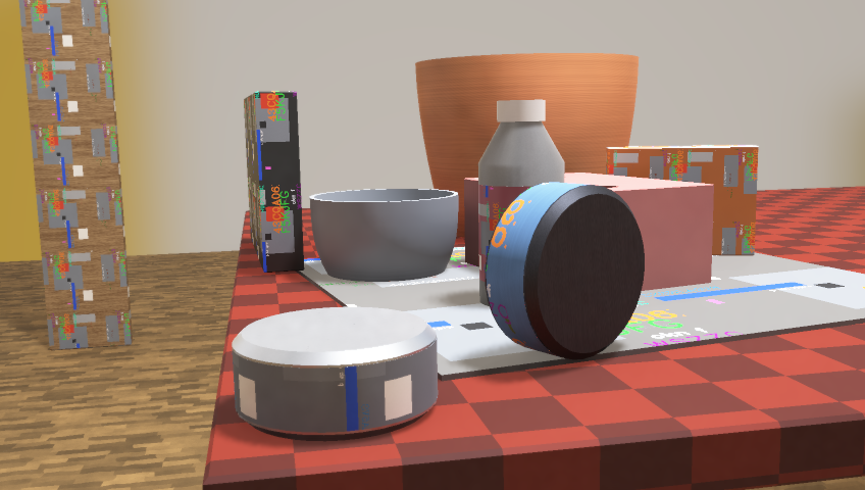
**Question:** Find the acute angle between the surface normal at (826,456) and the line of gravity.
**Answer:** 90 degrees

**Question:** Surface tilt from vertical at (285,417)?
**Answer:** 0 degrees

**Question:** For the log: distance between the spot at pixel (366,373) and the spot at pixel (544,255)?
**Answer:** 11 cm

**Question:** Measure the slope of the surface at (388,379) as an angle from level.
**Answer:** 90 degrees

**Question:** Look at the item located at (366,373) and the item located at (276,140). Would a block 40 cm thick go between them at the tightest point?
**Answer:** Nope

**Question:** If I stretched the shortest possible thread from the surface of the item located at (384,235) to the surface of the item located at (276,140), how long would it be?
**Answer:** 1 cm

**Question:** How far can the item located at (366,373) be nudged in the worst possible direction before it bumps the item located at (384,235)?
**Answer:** 21 cm

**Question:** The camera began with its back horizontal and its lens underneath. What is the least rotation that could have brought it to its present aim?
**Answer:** 82 degrees

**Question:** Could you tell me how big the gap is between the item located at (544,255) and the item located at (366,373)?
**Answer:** 4 cm

